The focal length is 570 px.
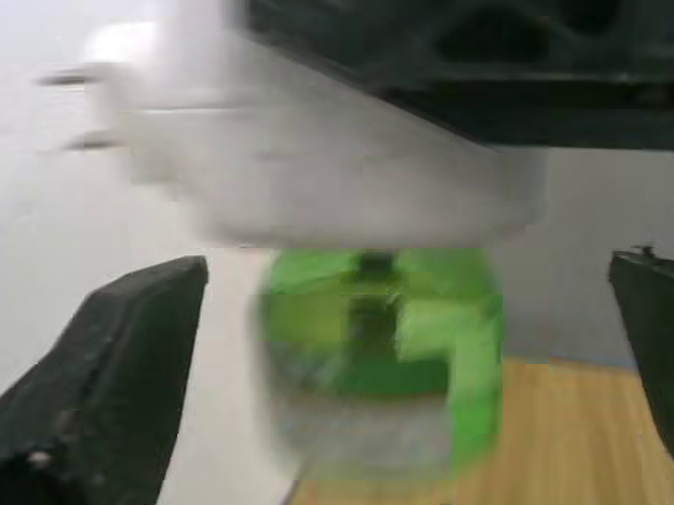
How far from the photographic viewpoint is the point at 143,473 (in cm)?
7.1

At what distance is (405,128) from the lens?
0.223 ft

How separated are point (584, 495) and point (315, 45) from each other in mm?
383

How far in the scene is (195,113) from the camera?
6.5cm

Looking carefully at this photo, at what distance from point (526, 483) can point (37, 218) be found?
1.062 ft

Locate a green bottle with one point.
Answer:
(378, 356)

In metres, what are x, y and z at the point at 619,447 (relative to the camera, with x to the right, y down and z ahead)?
(0.195, 0.135, 0.397)

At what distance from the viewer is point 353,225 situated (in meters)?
0.069

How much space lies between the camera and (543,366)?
0.491 metres

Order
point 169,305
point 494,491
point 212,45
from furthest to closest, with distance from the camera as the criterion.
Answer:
1. point 494,491
2. point 169,305
3. point 212,45

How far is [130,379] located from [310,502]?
337 mm

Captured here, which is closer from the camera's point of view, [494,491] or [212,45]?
[212,45]

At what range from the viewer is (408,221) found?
0.073 metres

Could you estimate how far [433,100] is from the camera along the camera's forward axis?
6.5cm

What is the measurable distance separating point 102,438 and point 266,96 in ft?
0.134

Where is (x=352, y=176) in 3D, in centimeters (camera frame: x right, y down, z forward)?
(0.2, -0.9, 6.4)

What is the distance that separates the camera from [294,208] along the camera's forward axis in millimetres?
67

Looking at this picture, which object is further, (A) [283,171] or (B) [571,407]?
(B) [571,407]
